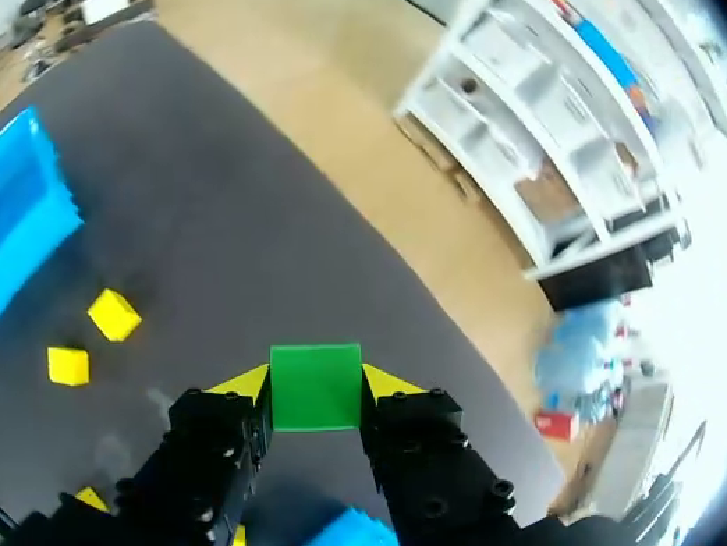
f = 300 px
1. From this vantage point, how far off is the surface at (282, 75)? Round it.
It's about 119 cm away.
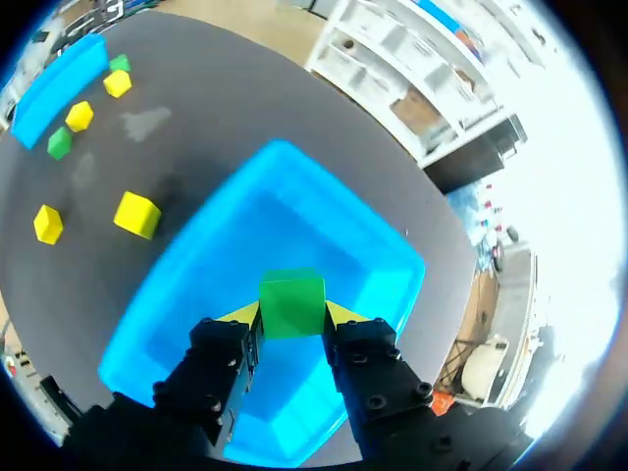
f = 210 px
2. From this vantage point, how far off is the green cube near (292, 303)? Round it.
It's about 10 cm away.
